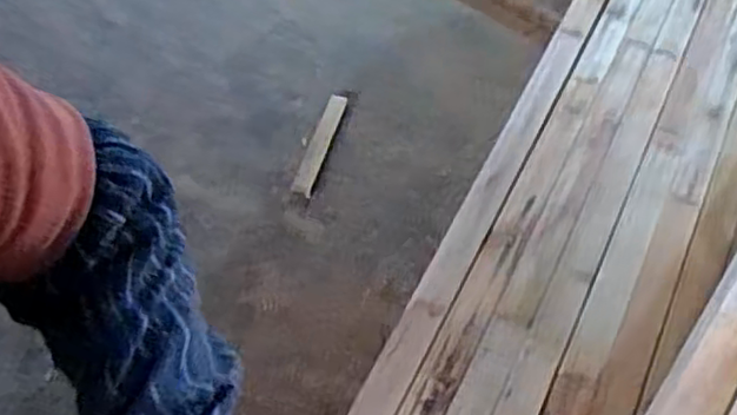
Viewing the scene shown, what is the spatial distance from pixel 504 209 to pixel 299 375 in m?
0.706

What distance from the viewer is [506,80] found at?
1.822 meters

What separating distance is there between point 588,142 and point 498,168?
12.5 cm

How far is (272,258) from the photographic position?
5.182ft

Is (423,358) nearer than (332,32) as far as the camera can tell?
Yes

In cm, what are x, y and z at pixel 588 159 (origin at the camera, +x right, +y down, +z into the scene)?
(26.4, -5.7, 93.9)

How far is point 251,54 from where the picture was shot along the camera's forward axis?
6.108ft

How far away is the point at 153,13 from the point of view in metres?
1.926

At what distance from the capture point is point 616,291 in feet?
2.742

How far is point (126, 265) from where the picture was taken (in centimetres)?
39.0

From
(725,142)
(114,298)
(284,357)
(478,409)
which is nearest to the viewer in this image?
(114,298)

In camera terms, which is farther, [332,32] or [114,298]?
[332,32]

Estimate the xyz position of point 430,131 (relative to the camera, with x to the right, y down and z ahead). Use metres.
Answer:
(0.139, -0.170, 1.755)

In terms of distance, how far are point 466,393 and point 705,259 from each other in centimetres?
32.4

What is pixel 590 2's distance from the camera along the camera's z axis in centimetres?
111.9

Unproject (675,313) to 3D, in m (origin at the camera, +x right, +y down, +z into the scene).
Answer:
(0.323, 0.111, 0.824)

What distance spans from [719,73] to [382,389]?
0.638m

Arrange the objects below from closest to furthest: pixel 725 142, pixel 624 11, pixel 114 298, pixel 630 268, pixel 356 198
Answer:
1. pixel 114 298
2. pixel 630 268
3. pixel 725 142
4. pixel 624 11
5. pixel 356 198

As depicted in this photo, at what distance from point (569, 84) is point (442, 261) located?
0.334 m

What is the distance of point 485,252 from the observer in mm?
851

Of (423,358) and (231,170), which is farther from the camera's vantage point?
(231,170)

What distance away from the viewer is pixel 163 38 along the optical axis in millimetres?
1887

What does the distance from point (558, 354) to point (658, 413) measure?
0.603 feet
